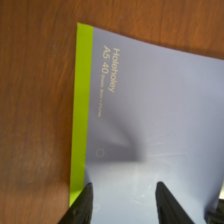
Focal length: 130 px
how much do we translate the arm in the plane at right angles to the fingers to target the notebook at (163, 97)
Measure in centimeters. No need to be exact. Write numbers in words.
Three centimetres right, then five centimetres up.

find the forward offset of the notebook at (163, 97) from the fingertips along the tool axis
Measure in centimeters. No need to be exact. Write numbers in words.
Four centimetres.

